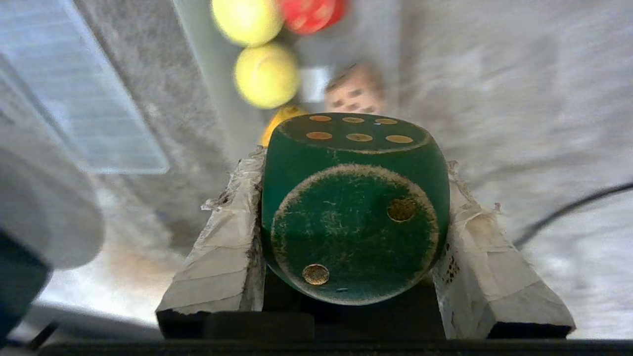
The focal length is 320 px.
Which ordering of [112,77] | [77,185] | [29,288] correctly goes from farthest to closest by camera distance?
[29,288] > [77,185] > [112,77]

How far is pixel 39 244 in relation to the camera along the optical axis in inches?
34.70

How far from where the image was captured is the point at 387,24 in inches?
11.89

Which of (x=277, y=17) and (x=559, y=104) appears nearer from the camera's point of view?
(x=277, y=17)

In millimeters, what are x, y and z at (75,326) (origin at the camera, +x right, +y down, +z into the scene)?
(-1074, 652, 1408)

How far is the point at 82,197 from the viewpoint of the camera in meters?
0.660

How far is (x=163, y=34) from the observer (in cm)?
37.1

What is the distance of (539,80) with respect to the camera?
30.3 centimetres

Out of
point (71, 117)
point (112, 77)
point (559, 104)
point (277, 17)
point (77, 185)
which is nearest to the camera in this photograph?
point (277, 17)

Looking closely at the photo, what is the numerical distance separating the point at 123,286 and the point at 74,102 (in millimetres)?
665

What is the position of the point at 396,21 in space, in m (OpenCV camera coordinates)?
(0.075, -0.149, 0.298)

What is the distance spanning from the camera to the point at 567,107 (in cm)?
31.1

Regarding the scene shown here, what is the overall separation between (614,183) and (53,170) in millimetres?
889

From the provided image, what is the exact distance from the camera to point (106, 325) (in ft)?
4.177

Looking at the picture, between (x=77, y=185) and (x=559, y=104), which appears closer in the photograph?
(x=559, y=104)

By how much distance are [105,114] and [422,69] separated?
0.457 m

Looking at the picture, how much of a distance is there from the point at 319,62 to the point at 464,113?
0.545ft

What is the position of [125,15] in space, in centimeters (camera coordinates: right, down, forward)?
(-22.2, -19.1, 36.6)

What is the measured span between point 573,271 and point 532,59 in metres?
0.340

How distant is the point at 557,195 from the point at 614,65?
0.520 ft

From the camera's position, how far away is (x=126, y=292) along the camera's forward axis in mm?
969

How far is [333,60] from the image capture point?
1.105 ft

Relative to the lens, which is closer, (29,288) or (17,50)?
(17,50)
